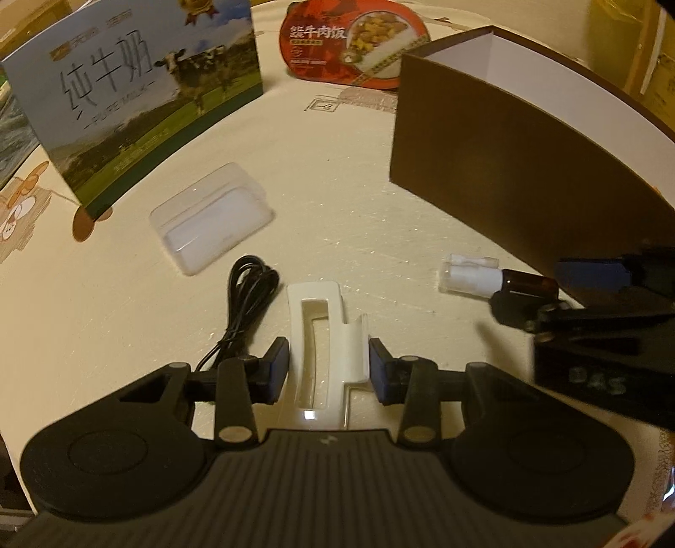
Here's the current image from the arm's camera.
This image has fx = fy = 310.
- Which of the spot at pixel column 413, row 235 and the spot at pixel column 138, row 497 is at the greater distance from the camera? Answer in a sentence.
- Measured from the camera, the farther of the spot at pixel column 413, row 235 and the spot at pixel column 138, row 497 is the spot at pixel column 413, row 235.
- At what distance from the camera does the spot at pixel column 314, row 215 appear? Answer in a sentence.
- The camera is separated from the spot at pixel column 314, row 215 by 24.8 cm.
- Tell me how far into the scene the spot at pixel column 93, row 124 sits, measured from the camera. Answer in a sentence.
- Measured from the camera, the spot at pixel column 93, row 124 is 20.7 cm away.
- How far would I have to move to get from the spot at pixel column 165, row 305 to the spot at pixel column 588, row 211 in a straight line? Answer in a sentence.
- The distance separating the spot at pixel column 165, row 305 and the spot at pixel column 588, row 211 is roughly 29.9 cm.
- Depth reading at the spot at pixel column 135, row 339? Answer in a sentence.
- The picture puts the spot at pixel column 135, row 339 at a depth of 19.4 cm.
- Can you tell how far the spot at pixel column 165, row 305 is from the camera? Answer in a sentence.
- From the viewpoint of this photo, the spot at pixel column 165, row 305 is 20.9 cm away.
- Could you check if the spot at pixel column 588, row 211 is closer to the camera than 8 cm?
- no
